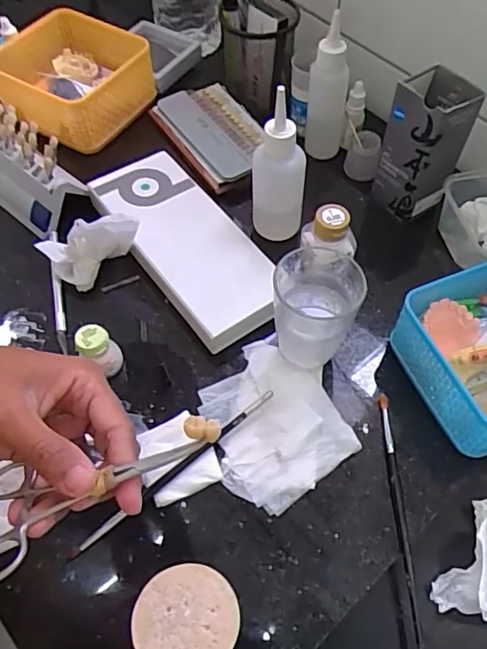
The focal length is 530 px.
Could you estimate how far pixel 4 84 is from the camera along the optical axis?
582 millimetres

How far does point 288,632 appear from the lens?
340 millimetres

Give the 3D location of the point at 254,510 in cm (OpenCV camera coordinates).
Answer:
(0.8, 13.9, 38.7)

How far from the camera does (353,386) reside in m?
0.44

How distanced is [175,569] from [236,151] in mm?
410

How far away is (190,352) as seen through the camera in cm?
46.0

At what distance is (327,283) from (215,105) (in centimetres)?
30.4

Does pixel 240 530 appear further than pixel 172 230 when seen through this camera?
No

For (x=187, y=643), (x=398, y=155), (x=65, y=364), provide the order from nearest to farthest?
(x=65, y=364), (x=187, y=643), (x=398, y=155)

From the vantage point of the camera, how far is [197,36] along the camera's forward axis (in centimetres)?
70.7

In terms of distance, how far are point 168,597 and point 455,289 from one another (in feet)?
1.05

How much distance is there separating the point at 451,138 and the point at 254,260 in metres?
0.21

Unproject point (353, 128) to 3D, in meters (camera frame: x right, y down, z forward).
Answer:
(0.121, -0.215, 0.587)

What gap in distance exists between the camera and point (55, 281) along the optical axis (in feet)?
1.62

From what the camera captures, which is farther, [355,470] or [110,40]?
[110,40]

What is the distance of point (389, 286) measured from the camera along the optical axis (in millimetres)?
668

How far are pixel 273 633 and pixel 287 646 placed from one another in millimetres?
12

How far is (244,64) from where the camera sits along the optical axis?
2.060 feet

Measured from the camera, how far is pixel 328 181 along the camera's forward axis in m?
0.59

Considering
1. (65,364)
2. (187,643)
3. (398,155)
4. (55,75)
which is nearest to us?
(65,364)

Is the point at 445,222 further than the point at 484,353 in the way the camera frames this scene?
Yes

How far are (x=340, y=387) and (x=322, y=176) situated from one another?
0.882ft

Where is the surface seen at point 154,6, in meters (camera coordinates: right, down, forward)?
(-0.114, -0.415, 0.724)
